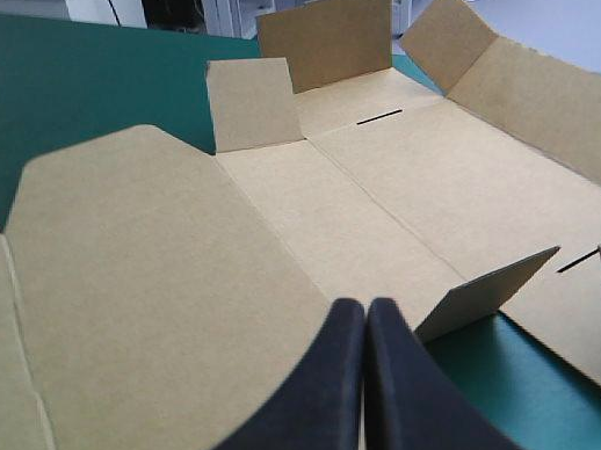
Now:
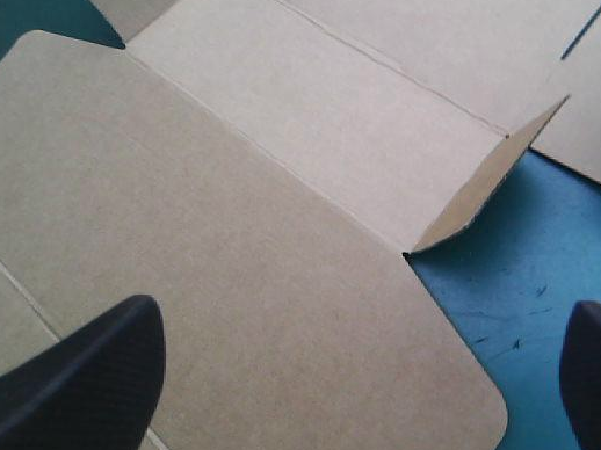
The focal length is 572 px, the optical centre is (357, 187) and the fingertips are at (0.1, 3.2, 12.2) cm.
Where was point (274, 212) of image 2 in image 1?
[276, 294]
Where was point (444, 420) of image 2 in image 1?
out of view
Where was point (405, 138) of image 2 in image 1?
[410, 281]
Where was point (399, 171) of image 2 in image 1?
[396, 300]
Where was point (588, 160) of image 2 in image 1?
[563, 344]
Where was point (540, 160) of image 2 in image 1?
[517, 333]
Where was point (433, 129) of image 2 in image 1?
[435, 283]
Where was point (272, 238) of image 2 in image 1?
[264, 314]
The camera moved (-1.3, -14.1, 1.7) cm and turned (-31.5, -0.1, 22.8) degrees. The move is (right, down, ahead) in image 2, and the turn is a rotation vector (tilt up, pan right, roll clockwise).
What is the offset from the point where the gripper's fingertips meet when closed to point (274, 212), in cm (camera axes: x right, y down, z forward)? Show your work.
In image 1: (276, 294)
Lens distortion: small
Corrected for the turn = (276, 294) rotated by (31.5, 0.1, -22.8) degrees = (259, 2)
Disparity in y = 2 - 212 = -210 px
Pixels from centre = 2 - 187 = -185 px
Depth = (focal length * move down - pixels from centre * move ahead) / disparity = (572 * (-14.1) - (-185) * 1.7) / (-210) = (-8065.2 - (-314.5)) / (-210) = -7750.7 / (-210) = 36.9 cm
Right of the camera = (x - centre x) * depth / focal length = (274 - 357) * 36.9 / 572 = -5.4 cm
Down from the camera = (y - centre y) * depth / focal length = (212 - 187) * 36.9 / 572 = 1.6 cm
From the fingertips = (right, down, depth) - fingertips = (-5.4, 1.6, 36.9) - (0.1, 3.2, 12.2) = (-5.5, -1.6, 24.7) cm
Between the fingers? no
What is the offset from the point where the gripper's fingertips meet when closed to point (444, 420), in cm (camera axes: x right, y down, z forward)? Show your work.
In image 1: out of view, so can't triangulate
Depth by eye: about 29.8 cm
Right of the camera = (x - centre x) * depth / focal length = (444 - 357) * 29.8 / 572 = 4.5 cm
Down from the camera = (y - centre y) * depth / focal length = (420 - 187) * 29.8 / 572 = 12.1 cm
From the fingertips = (right, down, depth) - fingertips = (4.5, 12.1, 29.8) - (0.1, 3.2, 12.2) = (4.4, 8.9, 17.6) cm
Between the fingers? no
